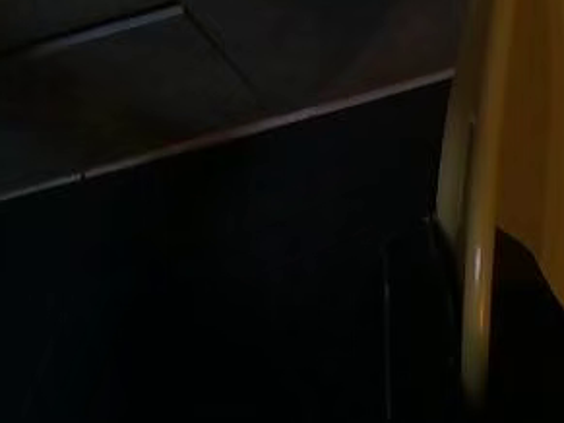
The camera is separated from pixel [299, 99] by 65.4 cm.
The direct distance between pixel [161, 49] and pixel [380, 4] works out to 13.8 cm.
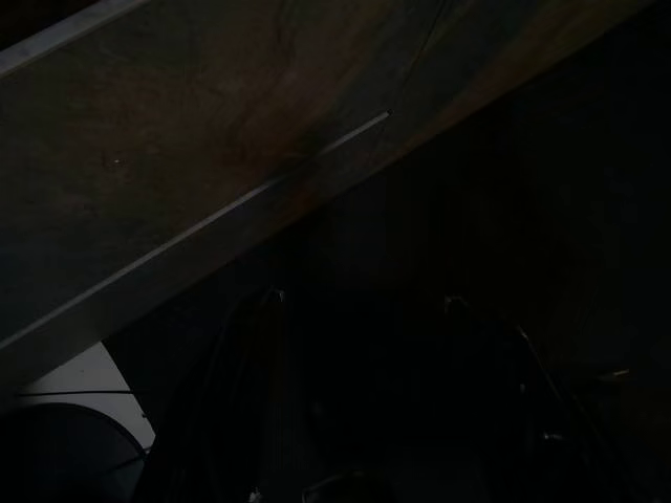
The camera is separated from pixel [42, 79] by 12.8 cm.
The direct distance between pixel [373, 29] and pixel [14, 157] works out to 17.7 cm.
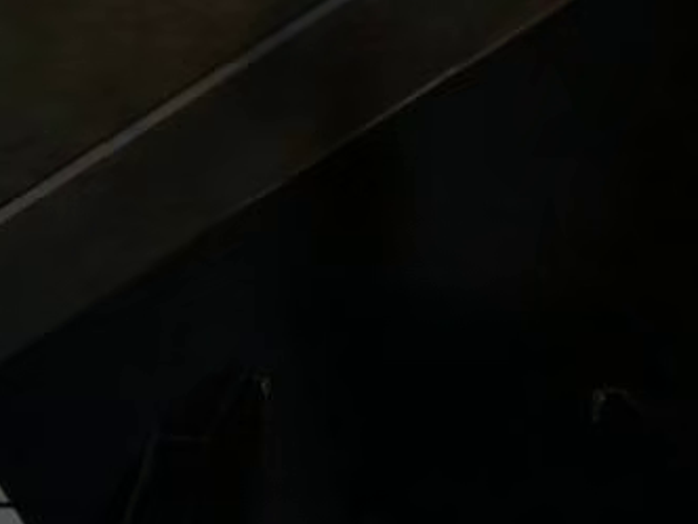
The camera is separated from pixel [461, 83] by 71.4 cm.
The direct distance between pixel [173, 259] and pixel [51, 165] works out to 35.6 cm.
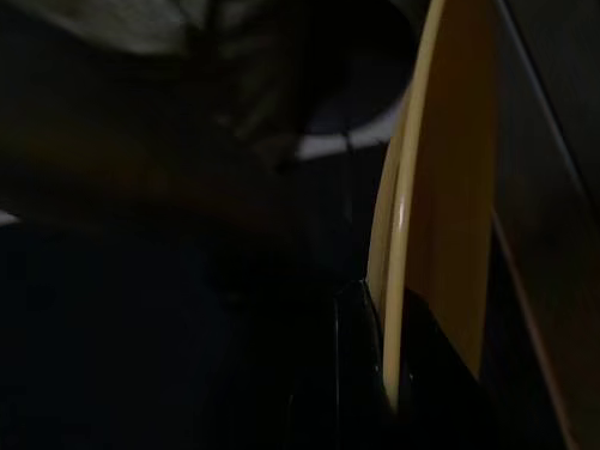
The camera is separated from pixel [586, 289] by 46.7 cm.
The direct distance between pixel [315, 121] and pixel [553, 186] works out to 48.8 cm.
